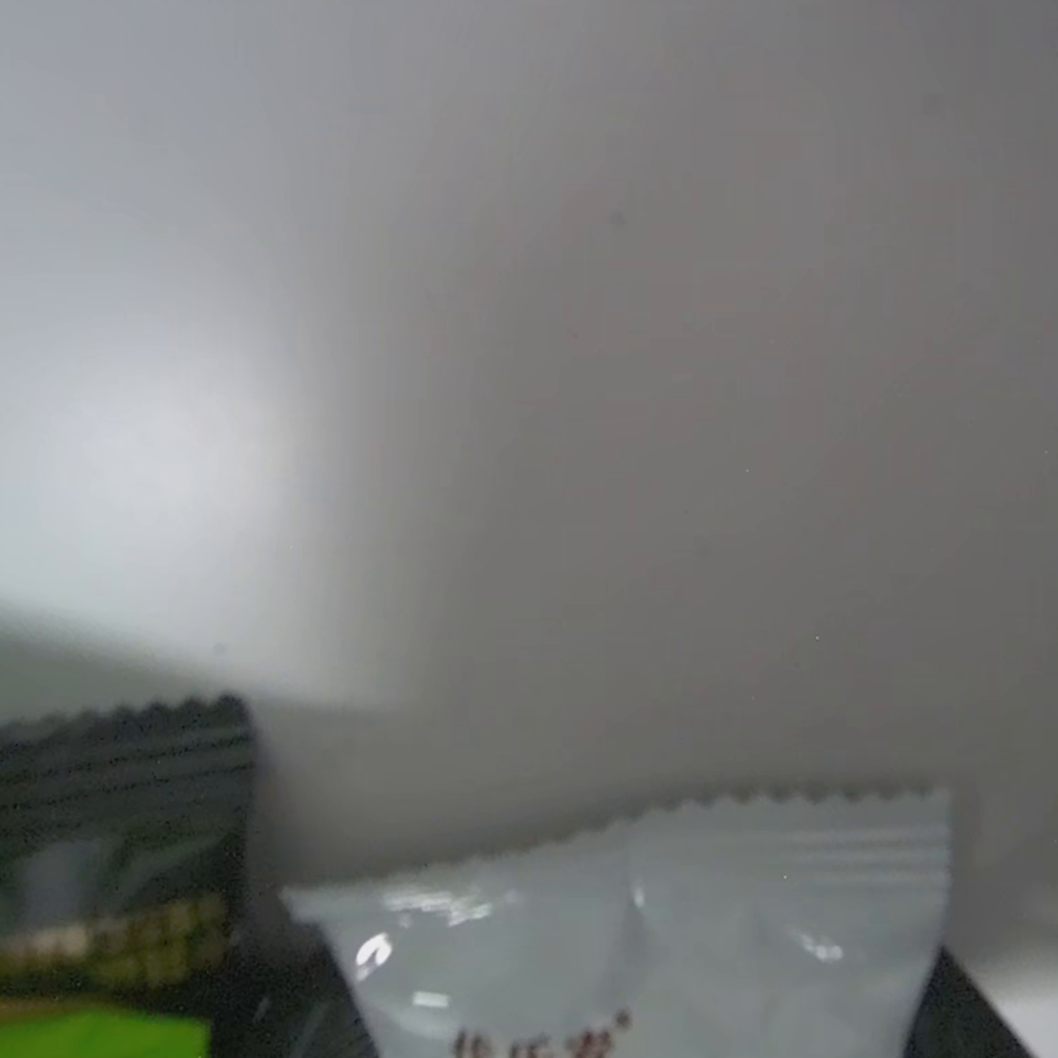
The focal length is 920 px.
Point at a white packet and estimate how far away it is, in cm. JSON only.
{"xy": [636, 999], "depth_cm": 8.3}
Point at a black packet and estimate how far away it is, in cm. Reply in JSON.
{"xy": [25, 857], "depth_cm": 7.4}
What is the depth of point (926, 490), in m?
0.07
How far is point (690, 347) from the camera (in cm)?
6.2
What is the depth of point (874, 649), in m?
0.07
